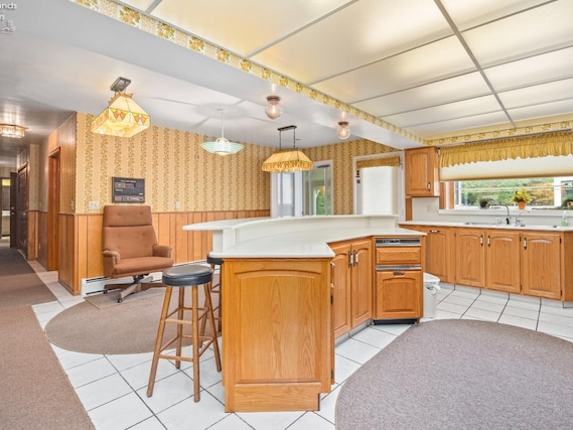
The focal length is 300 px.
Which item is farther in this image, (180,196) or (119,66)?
(180,196)

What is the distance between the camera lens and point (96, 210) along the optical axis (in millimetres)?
4408

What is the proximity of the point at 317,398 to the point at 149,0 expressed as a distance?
247 centimetres

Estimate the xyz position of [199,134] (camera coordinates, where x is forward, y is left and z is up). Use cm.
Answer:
(564, 157, 148)

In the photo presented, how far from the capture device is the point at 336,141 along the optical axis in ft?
20.1

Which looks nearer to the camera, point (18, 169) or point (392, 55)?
point (392, 55)

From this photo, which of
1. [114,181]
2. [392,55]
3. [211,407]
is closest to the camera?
[211,407]

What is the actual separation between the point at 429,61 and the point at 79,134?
4362 mm

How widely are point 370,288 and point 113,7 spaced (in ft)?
9.16

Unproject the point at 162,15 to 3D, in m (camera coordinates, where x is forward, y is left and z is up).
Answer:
(1.88, 0.75, 1.21)

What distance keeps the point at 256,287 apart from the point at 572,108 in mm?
4177

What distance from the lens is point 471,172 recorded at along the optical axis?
4691 mm

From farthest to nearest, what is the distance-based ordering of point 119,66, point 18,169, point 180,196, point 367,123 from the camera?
point 18,169
point 180,196
point 367,123
point 119,66

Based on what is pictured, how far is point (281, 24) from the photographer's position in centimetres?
200

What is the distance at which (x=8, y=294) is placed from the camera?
13.7ft

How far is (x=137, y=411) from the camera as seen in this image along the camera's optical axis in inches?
70.6

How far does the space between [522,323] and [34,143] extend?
856cm

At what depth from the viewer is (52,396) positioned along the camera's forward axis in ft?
6.37

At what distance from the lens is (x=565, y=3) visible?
1.72 meters

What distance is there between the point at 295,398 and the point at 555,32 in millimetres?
2933

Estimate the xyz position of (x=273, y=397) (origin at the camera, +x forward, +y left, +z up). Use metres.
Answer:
(1.76, 0.07, -1.05)

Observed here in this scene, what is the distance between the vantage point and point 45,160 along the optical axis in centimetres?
576

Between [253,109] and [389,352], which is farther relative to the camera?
[253,109]
